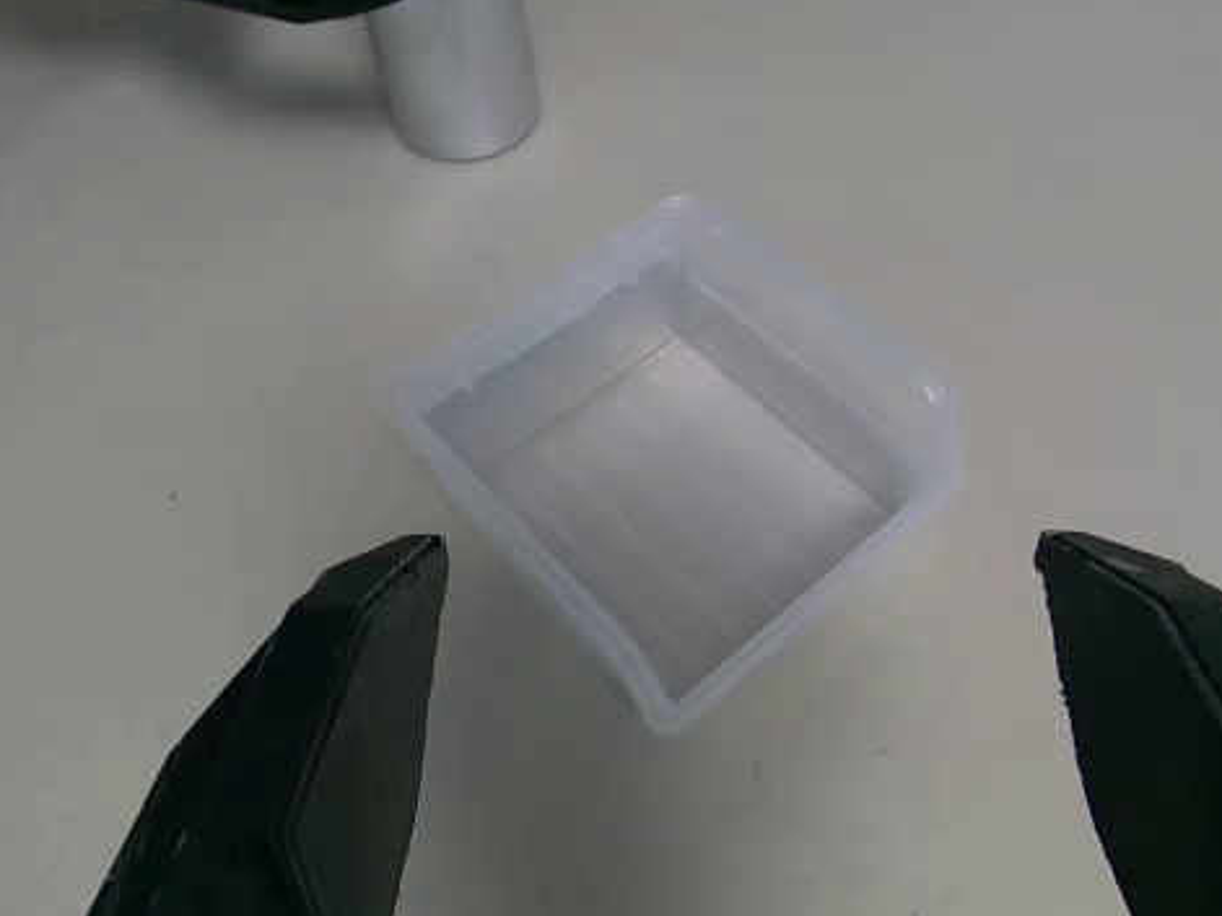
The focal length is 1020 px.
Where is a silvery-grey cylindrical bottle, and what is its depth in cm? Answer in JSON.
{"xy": [452, 45], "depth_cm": 33.2}
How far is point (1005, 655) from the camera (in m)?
0.246
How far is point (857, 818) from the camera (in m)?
0.225
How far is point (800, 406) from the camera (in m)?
0.289
